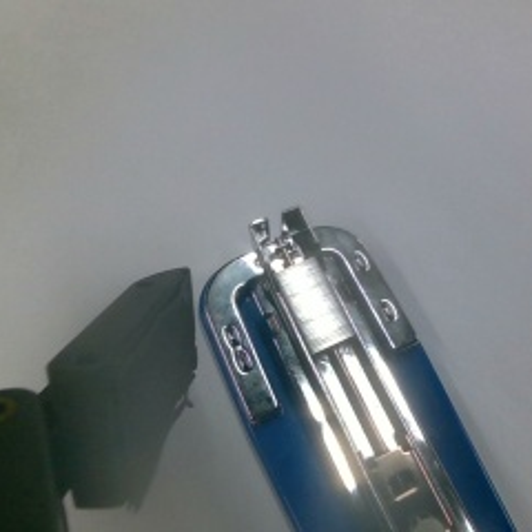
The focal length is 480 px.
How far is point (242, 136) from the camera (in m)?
0.185
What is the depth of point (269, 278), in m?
0.128
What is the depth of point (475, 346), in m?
0.156
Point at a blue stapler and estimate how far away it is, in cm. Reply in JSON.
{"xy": [366, 453], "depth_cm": 11.3}
